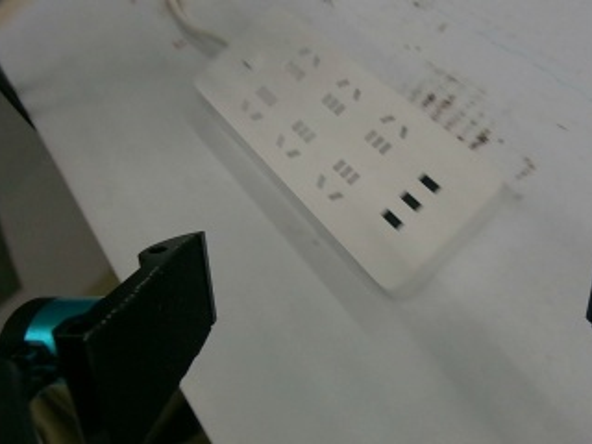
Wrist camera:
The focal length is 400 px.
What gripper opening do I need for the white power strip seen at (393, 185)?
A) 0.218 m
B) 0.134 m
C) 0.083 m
C

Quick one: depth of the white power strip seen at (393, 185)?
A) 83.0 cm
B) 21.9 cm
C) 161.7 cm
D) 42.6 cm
B

